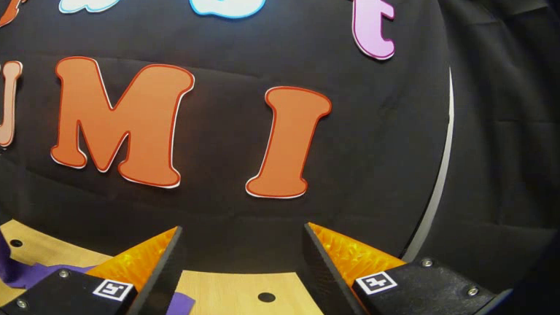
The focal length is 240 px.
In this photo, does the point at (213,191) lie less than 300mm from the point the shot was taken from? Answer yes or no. No.
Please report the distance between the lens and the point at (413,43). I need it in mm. ~568mm.
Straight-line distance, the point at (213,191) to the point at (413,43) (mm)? ~760mm.
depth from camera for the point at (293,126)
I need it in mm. ~519mm.
